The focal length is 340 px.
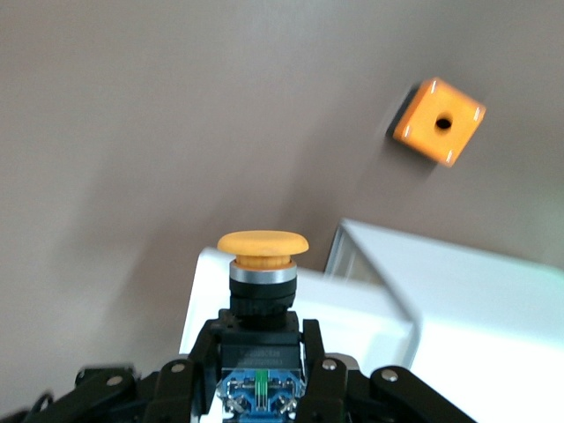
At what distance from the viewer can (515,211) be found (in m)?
0.51

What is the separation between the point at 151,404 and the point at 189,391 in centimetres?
1.2

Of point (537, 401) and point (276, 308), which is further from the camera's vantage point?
point (537, 401)

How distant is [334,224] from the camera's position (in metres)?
0.51

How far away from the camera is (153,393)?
107 mm

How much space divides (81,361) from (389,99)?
63.5 centimetres

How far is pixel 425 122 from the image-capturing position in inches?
16.19

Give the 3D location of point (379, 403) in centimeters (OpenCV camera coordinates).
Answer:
(2.9, 5.8, 10.3)

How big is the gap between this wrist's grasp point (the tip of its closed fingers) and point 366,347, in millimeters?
139

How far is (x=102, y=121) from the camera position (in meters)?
0.46

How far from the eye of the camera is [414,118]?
0.41 m

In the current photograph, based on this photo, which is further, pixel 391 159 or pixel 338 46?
pixel 391 159

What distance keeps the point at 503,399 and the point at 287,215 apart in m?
0.32

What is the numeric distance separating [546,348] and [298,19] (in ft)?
1.41

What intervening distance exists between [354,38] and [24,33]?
419 millimetres

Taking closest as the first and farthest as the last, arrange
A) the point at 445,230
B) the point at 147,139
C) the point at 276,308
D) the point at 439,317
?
the point at 276,308 → the point at 439,317 → the point at 147,139 → the point at 445,230

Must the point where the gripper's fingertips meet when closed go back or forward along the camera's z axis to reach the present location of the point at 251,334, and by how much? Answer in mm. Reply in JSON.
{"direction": "back", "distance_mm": 22}

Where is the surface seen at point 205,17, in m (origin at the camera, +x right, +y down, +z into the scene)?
(-0.099, -0.247, 0.427)

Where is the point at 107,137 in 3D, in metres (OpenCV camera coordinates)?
(-0.242, -0.104, 0.464)

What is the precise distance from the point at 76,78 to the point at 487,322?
535 mm

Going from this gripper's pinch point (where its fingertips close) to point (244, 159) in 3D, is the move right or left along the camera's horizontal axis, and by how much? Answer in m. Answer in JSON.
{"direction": "left", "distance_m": 0.045}

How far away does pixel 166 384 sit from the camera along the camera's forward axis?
106mm

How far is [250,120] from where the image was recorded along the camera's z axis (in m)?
0.46

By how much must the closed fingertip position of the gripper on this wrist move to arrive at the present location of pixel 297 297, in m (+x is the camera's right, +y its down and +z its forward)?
(0.021, 0.006, 0.102)

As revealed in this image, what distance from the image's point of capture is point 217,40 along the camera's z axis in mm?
435

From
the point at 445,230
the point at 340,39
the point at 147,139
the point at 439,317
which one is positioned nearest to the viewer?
the point at 439,317
